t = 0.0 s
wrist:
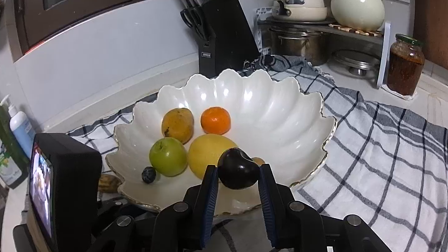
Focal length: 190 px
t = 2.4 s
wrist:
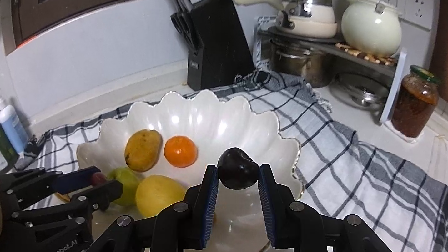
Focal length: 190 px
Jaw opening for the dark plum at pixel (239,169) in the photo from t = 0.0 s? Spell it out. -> Three centimetres.
